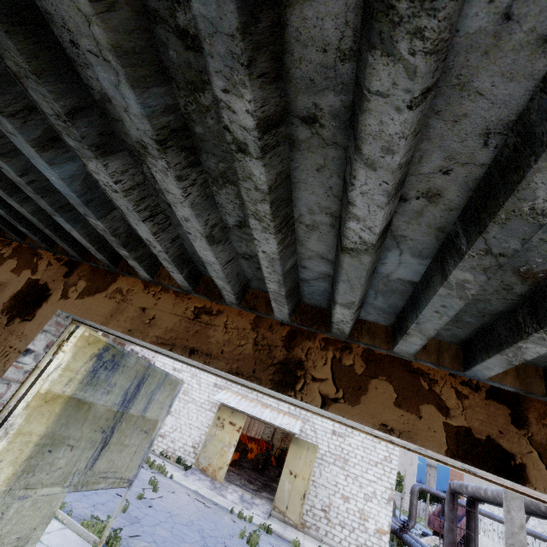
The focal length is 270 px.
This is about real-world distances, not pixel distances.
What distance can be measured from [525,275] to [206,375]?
73.1 feet

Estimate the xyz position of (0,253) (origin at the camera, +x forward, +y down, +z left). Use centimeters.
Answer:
(365, -27, 365)

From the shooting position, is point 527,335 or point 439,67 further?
point 527,335

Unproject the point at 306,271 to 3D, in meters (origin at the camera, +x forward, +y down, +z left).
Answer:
(2.05, -0.02, -0.25)

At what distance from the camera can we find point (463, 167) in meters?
1.05

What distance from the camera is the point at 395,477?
54.0ft

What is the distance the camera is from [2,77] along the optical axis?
146cm

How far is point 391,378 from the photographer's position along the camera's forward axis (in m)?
2.24

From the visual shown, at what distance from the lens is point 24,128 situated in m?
1.62

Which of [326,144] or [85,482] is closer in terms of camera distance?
[326,144]

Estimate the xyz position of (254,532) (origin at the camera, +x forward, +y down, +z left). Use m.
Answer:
(10.62, 10.04, 0.75)

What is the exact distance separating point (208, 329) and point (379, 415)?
1.65 metres

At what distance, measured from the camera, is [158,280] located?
2957 millimetres

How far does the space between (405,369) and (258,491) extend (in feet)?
75.3

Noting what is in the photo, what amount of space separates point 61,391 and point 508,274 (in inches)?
170

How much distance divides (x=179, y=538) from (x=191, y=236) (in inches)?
457

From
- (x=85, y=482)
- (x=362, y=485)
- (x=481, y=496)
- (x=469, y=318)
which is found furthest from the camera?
(x=362, y=485)

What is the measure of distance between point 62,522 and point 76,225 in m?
9.03

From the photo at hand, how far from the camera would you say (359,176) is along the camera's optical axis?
1051mm

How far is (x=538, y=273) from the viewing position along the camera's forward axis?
1.32 m

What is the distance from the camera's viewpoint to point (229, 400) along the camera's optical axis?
18.9 metres

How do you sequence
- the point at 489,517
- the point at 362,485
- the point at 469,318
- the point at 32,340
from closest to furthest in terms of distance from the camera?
the point at 469,318 < the point at 32,340 < the point at 362,485 < the point at 489,517

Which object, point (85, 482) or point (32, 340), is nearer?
point (32, 340)
